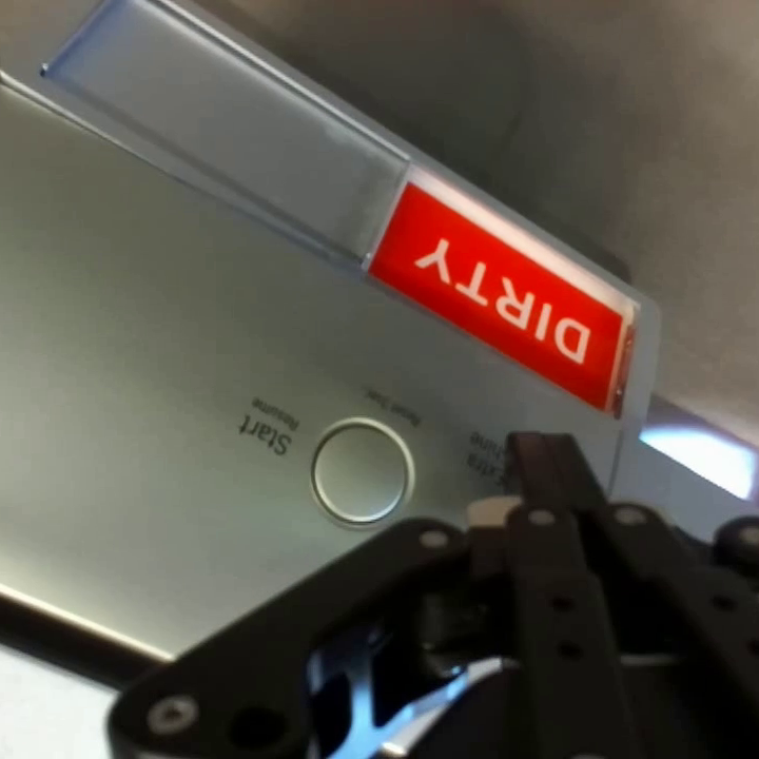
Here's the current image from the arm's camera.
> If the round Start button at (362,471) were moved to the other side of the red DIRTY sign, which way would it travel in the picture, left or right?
right
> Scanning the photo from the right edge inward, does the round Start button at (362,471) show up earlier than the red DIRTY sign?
no
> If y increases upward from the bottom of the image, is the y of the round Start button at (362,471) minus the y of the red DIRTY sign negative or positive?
negative
